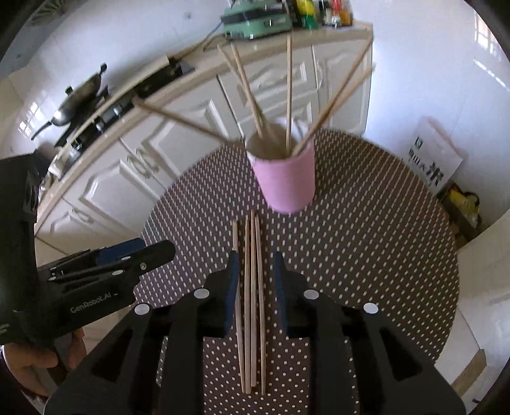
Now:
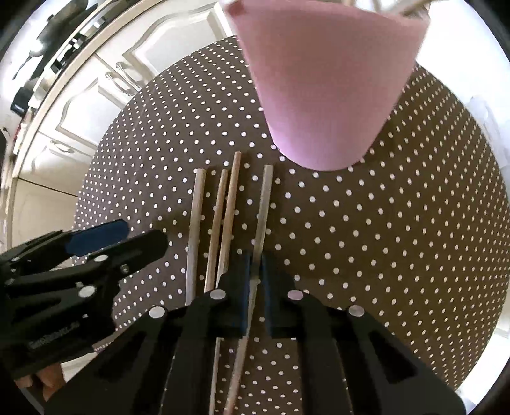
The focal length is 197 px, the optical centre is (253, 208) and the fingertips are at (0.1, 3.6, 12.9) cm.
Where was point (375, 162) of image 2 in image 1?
[321, 198]
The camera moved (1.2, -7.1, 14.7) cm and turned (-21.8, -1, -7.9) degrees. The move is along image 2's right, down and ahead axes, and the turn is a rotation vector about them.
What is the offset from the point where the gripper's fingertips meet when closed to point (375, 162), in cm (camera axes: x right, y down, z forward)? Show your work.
Match in image 1: (321, 198)
Lens distortion: too large to triangulate
Depth by eye ~ 11.1 cm
Right of the camera ~ 8.1 cm
Down from the camera ~ -3.1 cm
Offset = (right, down, depth) - fingertips = (8.1, -3.1, 11.1) - (0.1, 3.6, 12.9) = (8.0, -6.7, -1.8) cm
Would closing now pinch that exact spot? no
